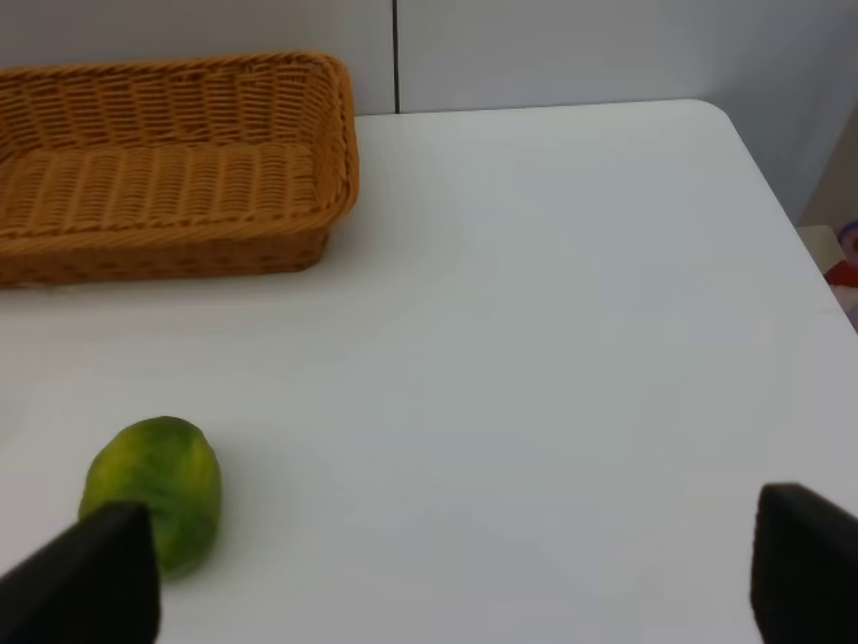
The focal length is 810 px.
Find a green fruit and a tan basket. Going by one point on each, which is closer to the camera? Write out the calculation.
Green fruit: at (158, 463), depth ≈ 37.6 cm
Tan basket: at (204, 167), depth ≈ 60.5 cm
Comparison: 37.6 < 60.5
Closer to the camera: green fruit
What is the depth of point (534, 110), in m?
0.684
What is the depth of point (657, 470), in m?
0.435
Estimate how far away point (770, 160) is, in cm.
75.1
